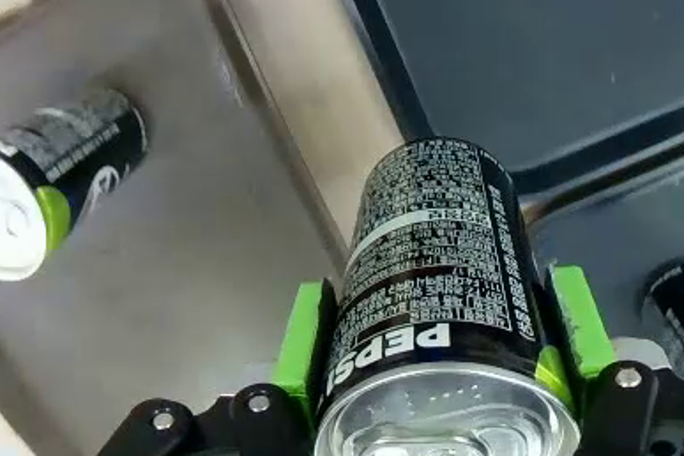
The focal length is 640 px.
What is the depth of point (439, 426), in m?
0.10
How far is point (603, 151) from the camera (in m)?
0.33
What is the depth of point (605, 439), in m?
0.08
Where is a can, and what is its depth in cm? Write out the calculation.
Pixel: (432, 234)
Edges: (334, 330), (547, 330)
Span in pixels = 547 - 334 = 213 px
True span: about 4.1 cm
Distance = focal length * true span / span in pixels = 640 * 4.1 / 213 = 12.3 cm
